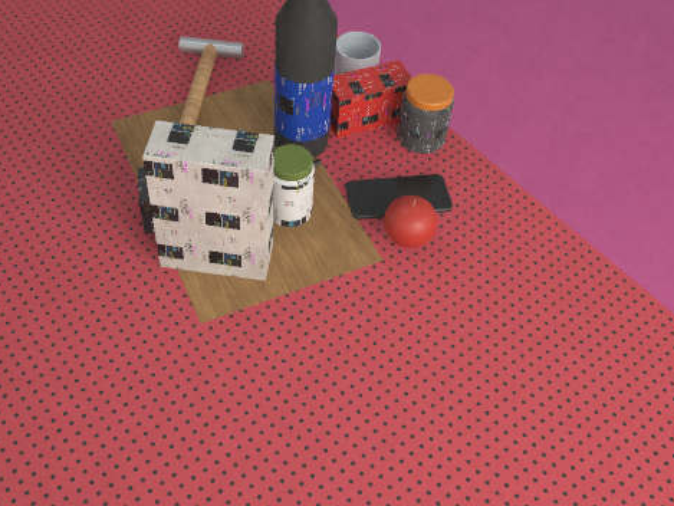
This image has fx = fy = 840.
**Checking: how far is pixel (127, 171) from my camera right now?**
Looking through the camera, pixel (127, 171) is about 4.2 ft away.

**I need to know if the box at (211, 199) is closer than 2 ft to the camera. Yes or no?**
No.

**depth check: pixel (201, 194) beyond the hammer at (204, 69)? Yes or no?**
No.

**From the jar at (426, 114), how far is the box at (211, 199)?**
A straight line from the jar at (426, 114) to the box at (211, 199) would be 1.3 ft long.

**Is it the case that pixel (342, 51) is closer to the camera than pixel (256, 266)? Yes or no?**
No.

